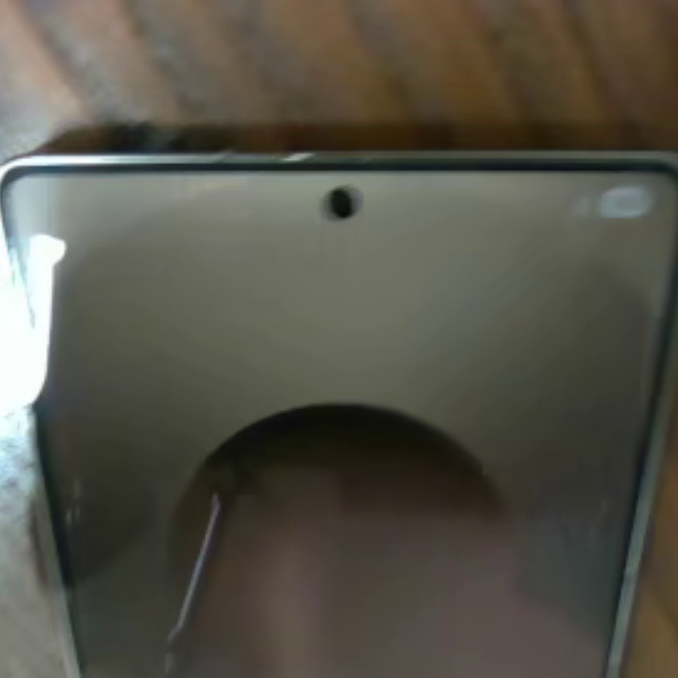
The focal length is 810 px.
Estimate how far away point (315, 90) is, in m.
0.09
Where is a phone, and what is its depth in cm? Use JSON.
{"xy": [360, 335], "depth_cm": 9.9}
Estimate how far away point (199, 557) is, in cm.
11.4
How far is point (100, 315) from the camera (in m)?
0.10
